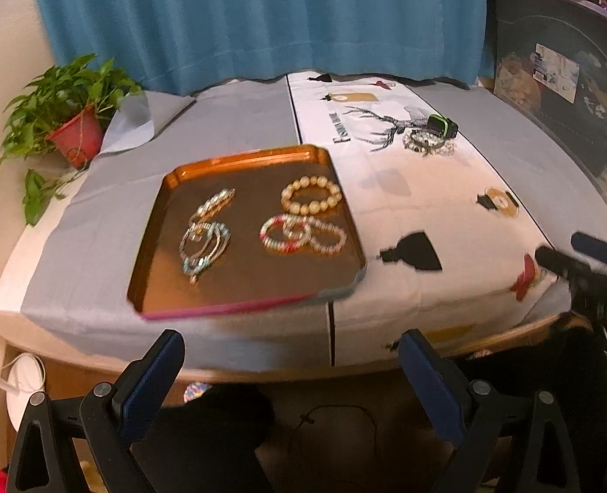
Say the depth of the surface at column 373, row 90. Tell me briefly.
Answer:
The depth of the surface at column 373, row 90 is 57.4 cm.
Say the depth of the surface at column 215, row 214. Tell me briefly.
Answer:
The depth of the surface at column 215, row 214 is 32.6 cm.
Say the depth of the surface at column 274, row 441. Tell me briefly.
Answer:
The depth of the surface at column 274, row 441 is 54.8 cm.
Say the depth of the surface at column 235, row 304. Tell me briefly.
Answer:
The depth of the surface at column 235, row 304 is 22.9 cm.
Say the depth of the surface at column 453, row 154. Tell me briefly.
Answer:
The depth of the surface at column 453, row 154 is 37.8 cm.
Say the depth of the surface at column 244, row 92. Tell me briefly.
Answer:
The depth of the surface at column 244, row 92 is 61.6 cm.
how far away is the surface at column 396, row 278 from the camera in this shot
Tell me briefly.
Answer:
From the lens, the surface at column 396, row 278 is about 24.7 cm away.
